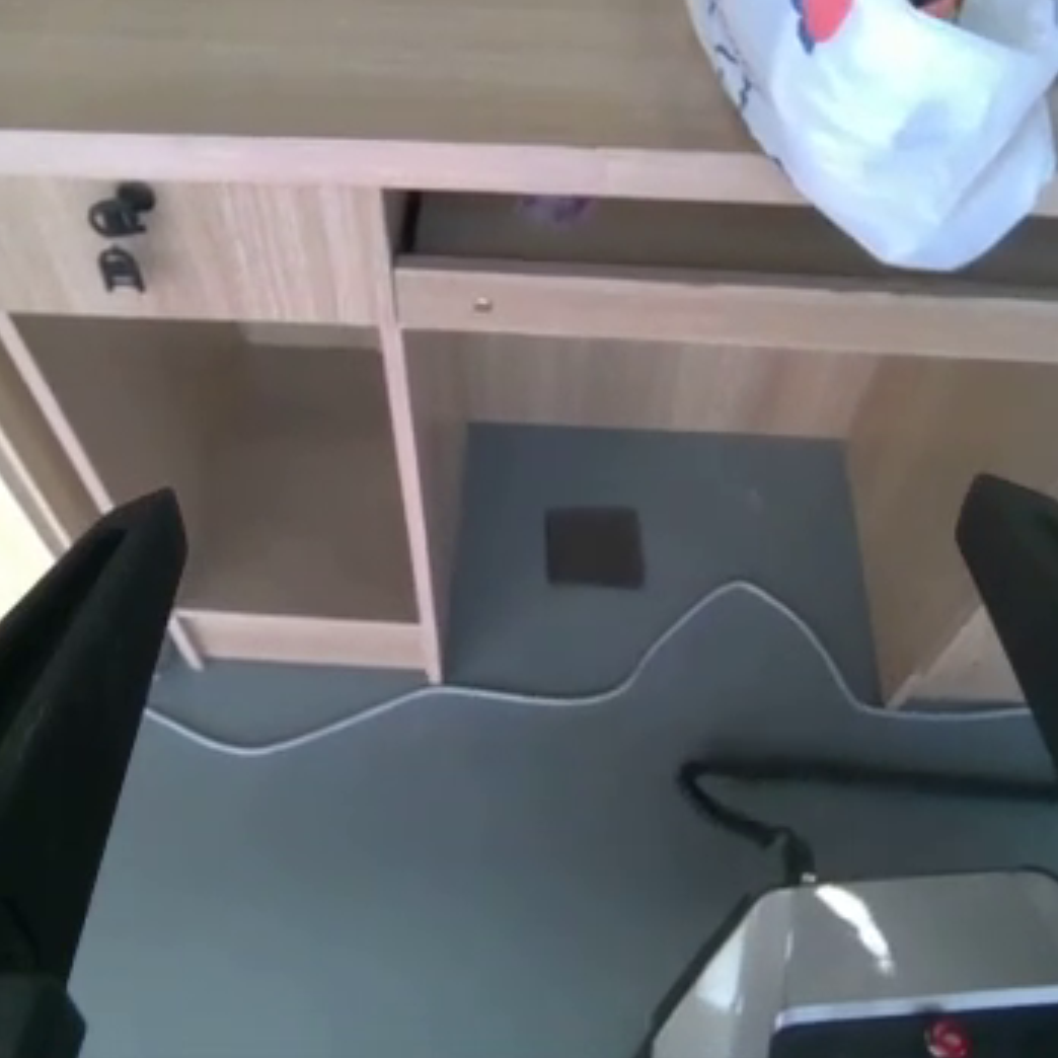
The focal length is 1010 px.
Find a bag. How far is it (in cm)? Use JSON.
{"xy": [901, 117], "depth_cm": 41.7}
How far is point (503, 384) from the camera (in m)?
1.255
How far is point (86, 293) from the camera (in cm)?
63.5
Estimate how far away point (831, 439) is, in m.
1.298
